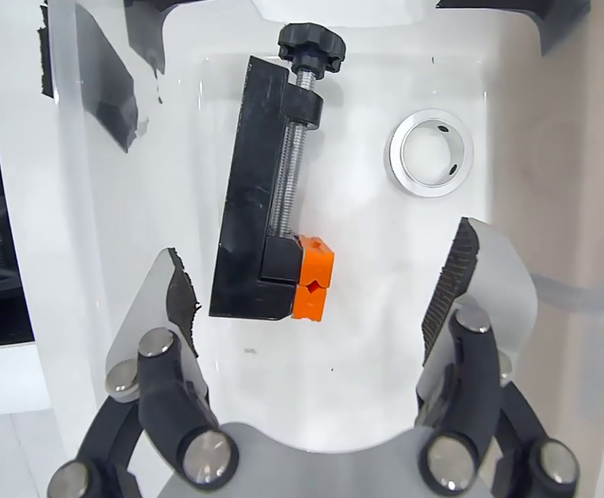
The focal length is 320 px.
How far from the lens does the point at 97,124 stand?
0.11 metres

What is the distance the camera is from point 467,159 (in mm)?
182

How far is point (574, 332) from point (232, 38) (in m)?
0.23

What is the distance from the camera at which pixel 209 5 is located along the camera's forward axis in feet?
0.58

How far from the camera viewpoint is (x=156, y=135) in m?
0.19

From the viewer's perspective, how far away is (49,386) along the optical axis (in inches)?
8.32

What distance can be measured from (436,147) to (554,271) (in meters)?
0.09

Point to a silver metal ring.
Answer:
[432,150]

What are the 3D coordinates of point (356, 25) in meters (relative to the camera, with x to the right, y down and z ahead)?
(0.029, -0.128, 0.175)

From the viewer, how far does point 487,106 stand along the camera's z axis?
0.18 m

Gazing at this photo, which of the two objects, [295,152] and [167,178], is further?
[167,178]

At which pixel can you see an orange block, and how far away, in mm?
(315,262), 141 mm

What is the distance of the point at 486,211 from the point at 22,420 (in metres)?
1.15

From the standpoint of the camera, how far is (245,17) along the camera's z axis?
176 mm

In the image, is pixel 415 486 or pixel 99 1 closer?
pixel 415 486

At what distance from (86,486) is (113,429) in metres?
0.01

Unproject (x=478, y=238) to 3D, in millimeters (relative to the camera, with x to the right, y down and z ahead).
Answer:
(53, -3, 93)

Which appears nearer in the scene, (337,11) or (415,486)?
(415,486)

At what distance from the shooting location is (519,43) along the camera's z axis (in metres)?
0.15
